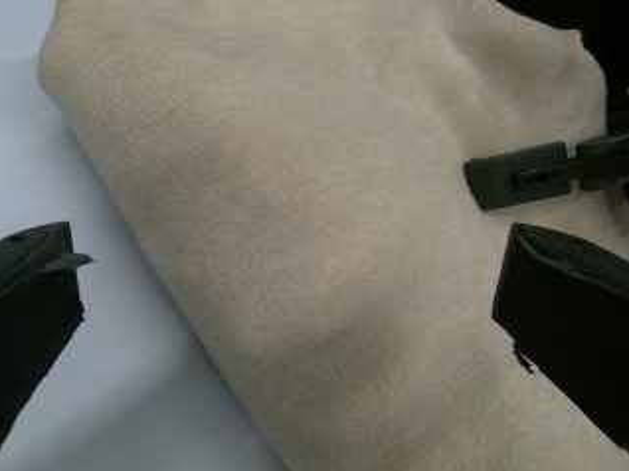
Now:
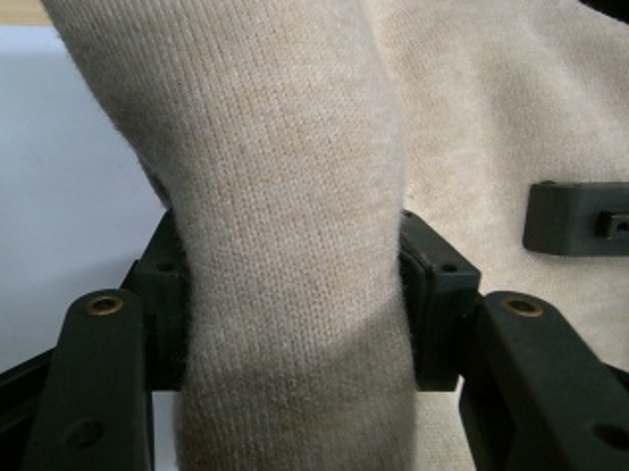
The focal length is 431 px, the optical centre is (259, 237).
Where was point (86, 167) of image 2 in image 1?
out of view
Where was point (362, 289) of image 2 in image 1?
out of view
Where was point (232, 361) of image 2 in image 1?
out of view
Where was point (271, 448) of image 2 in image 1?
out of view
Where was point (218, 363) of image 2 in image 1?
out of view
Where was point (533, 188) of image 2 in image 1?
moved
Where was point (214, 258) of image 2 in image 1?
out of view
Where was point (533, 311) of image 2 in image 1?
on the gripper
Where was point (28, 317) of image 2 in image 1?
out of view
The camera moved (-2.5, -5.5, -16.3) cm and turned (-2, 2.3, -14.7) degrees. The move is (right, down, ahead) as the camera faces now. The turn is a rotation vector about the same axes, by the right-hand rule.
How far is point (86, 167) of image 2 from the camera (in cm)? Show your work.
Match in image 1: out of view, so can't triangulate
Depth ≈ 29.7 cm
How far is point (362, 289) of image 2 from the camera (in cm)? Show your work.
Match in image 1: out of view, so can't triangulate
Depth ≈ 7.6 cm
